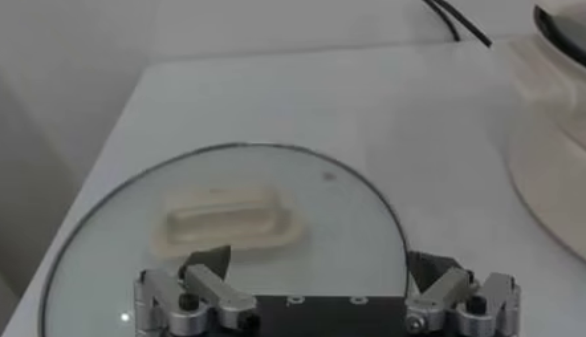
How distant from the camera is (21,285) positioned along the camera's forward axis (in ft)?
2.830

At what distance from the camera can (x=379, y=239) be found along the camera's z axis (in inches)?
13.69

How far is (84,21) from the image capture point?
575mm

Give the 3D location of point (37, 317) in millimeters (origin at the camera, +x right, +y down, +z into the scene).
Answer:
(-182, 106, 314)

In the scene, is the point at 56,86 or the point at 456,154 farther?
the point at 56,86

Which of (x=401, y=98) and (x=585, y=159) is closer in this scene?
(x=585, y=159)

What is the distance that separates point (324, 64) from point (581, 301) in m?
0.405

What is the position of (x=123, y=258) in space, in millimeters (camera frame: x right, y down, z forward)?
(-135, 71, 351)

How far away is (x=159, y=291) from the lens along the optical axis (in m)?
0.168

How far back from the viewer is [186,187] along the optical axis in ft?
1.338

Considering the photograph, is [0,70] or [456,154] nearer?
[456,154]

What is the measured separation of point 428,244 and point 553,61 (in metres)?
0.159

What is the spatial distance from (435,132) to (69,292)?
14.58 inches

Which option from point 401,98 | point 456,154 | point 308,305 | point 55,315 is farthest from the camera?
point 401,98

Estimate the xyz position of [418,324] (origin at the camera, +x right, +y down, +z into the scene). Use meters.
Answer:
(0.042, 0.052, 0.147)

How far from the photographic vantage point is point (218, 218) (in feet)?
1.035

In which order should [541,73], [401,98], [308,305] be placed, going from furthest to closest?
[401,98]
[541,73]
[308,305]

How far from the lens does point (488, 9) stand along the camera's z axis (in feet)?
1.964

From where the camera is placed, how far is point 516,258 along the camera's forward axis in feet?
1.094

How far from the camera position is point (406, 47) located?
624 mm

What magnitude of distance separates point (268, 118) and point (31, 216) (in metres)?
0.520

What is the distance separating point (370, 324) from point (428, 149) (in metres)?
0.322

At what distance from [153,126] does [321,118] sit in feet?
0.631
